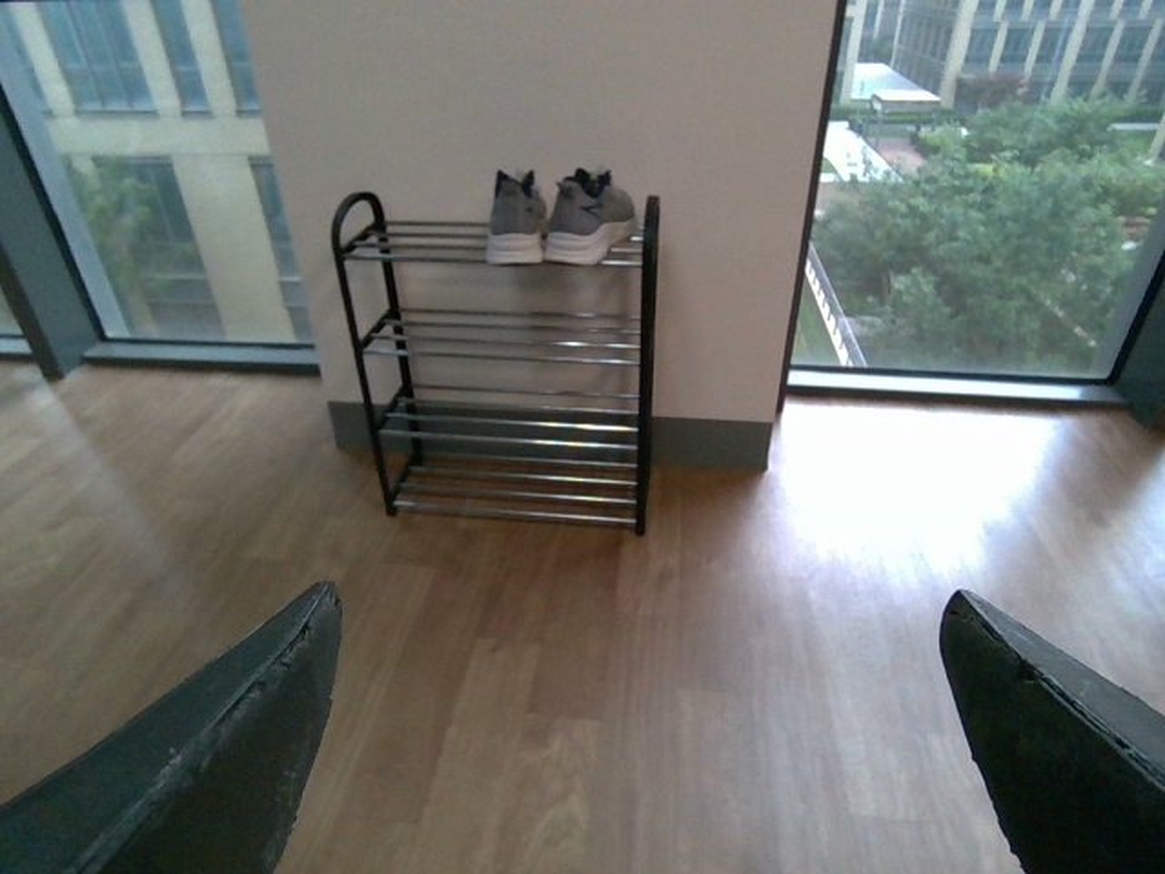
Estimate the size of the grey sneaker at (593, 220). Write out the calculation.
Physical size ≈ 13.2 cm
Edge pixels: (589, 263), (599, 173)
Size in pixels = √((599 - 589)² + (263 - 173)²) = 91 px
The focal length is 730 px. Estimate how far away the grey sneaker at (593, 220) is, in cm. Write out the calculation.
Depth = focal length × physical size / size in pixels = 730 × 13.2 / 91 = 105.9 cm
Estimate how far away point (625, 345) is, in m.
1.249
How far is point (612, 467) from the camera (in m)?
1.367
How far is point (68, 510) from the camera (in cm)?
134.0
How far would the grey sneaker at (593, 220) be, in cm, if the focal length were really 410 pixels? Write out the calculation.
Depth = focal length × physical size / size in pixels = 410 × 13.2 / 91 = 59.5 cm
